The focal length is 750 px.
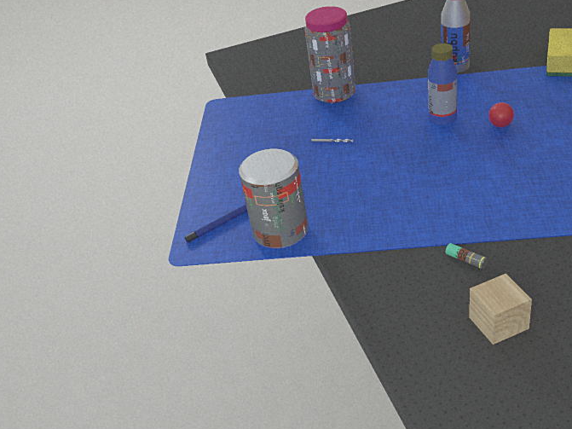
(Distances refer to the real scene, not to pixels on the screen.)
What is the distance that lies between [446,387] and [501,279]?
135mm

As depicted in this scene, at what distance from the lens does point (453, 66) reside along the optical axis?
1.087 metres

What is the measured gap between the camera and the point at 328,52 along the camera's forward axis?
1168 millimetres

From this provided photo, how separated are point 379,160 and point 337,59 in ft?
0.647

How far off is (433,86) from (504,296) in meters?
0.421

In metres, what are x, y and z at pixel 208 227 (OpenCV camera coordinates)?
(-0.104, 0.017, 1.006)

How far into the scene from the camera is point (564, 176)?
0.996 m

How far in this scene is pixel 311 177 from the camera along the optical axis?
1076mm

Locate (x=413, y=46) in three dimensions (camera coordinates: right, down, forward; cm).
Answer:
(23.1, -30.4, 135.2)

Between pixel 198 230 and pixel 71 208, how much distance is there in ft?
5.335

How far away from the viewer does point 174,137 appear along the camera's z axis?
109.29 inches

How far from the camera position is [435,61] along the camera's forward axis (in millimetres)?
1084

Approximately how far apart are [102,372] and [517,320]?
4.504 feet

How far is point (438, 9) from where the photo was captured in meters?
1.457

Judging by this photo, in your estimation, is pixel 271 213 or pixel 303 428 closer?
pixel 271 213

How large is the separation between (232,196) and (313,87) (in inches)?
10.85

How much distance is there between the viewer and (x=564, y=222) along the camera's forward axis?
92.6 centimetres

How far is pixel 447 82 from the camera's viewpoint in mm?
1091

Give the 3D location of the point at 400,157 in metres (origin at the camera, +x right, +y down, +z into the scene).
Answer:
(0.166, -0.083, 1.085)
